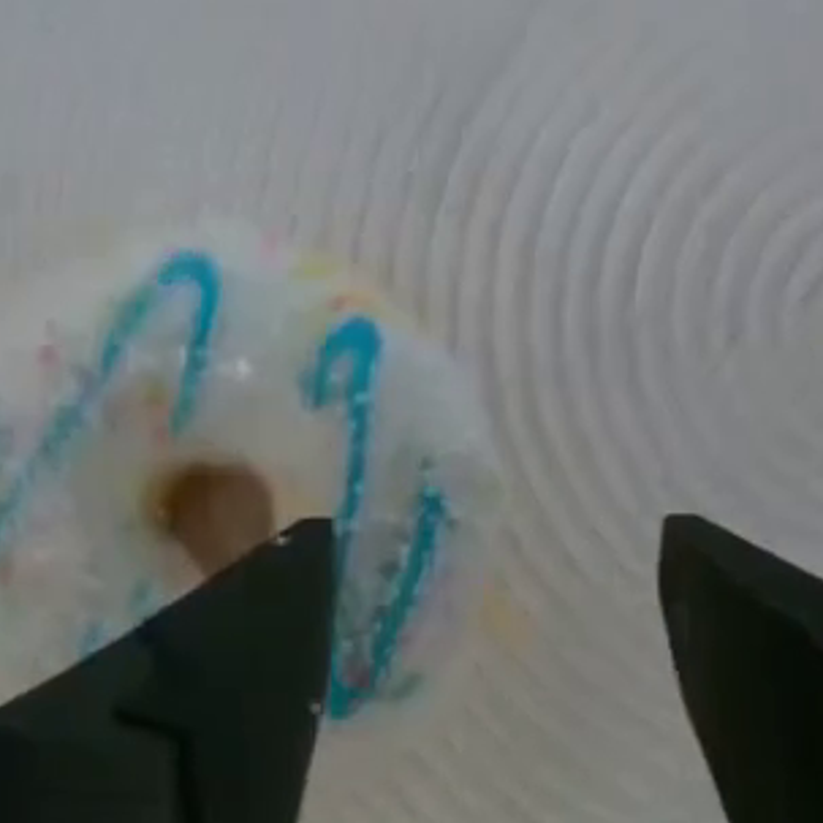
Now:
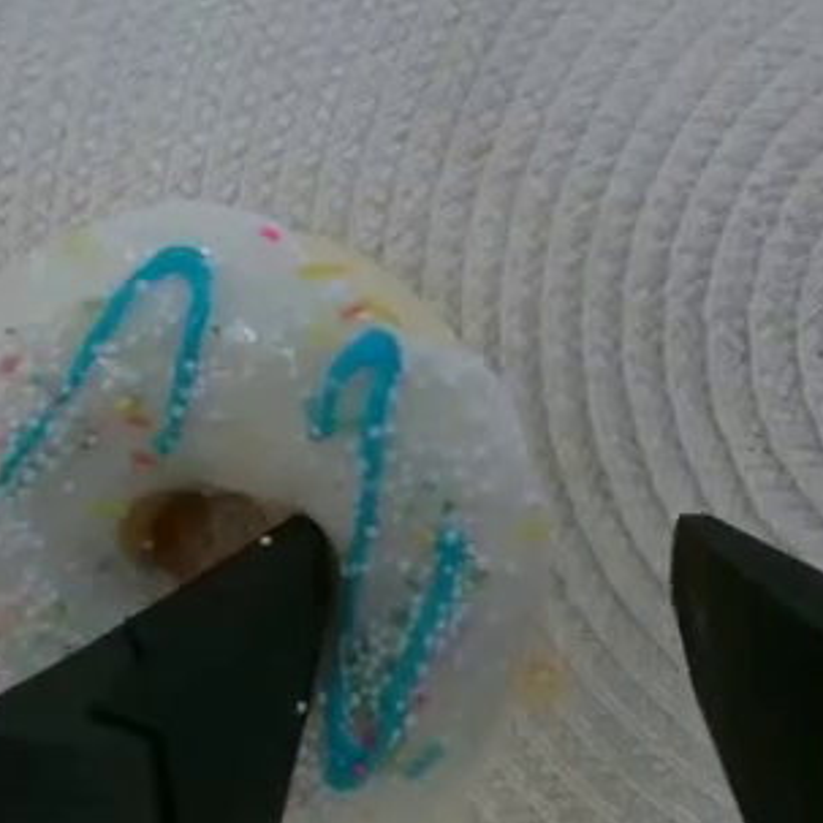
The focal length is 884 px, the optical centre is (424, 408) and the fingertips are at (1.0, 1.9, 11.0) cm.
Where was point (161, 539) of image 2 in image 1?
[177, 505]
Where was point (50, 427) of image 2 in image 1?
[84, 408]
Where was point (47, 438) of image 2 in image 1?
[81, 417]
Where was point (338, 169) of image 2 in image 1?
[321, 186]
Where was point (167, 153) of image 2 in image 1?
[173, 167]
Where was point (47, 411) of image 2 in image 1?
[81, 394]
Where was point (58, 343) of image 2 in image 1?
[89, 333]
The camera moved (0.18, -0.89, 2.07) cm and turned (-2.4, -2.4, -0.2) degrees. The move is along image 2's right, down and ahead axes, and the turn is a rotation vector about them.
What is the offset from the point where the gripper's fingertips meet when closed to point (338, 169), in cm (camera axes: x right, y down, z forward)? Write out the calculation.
Match in image 1: (321, 186)
Lens distortion: small, but the shift is too small to rely on once the turn is undone
Depth by eye ≈ 12.2 cm
Right of the camera = (x - centre x) × depth / focal length = (338 - 424) × 12.2 / 884 = -1.2 cm
Down from the camera = (y - centre y) × depth / focal length = (169 - 408) × 12.2 / 884 = -3.3 cm
From the fingertips = (right, down, depth) - fingertips = (-1.2, -3.3, 12.2) - (1.0, 1.9, 11.0) = (-2.2, -5.2, 1.2) cm
Between the fingers? no
